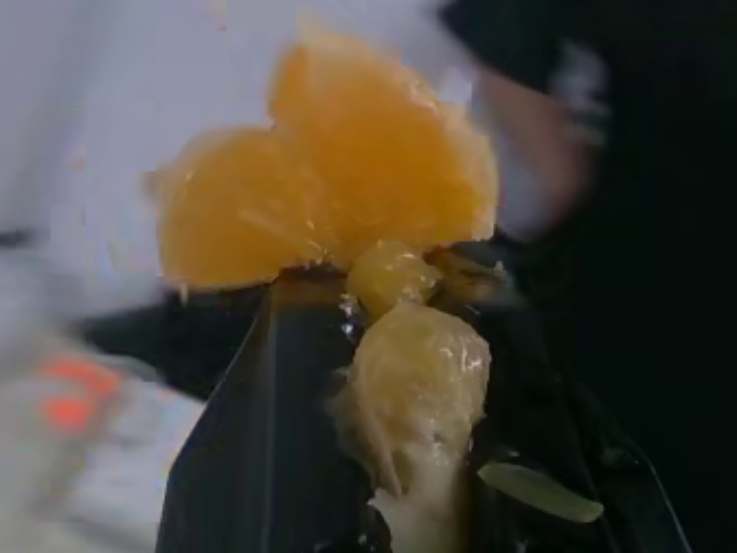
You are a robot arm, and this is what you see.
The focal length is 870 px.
At what distance from the camera does pixel (463,475) appear?
=> 0.066 m.
What's the range from the camera to pixel (441,295)?
=> 0.082 m.
does pixel (284,134) sit further than 0.2 m away from the lens
Yes or no?
=> No.
Estimate how far pixel (411,371) lies from pixel (567,494) in the physical scene.
=> 0.014 m.
Let me check the distance from pixel (441,295) to pixel (463,475).
=> 0.021 m.
